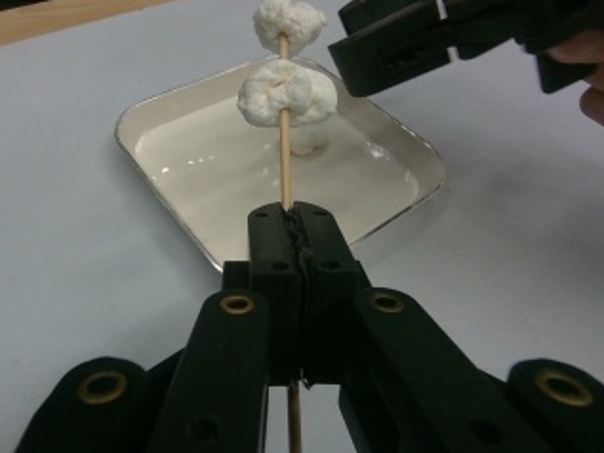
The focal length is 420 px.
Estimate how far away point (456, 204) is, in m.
0.24
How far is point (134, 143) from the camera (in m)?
0.25
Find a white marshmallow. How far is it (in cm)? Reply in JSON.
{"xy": [284, 86], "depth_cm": 9.7}
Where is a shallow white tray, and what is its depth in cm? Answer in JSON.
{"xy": [204, 155], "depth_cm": 25.2}
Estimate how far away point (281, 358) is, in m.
0.08
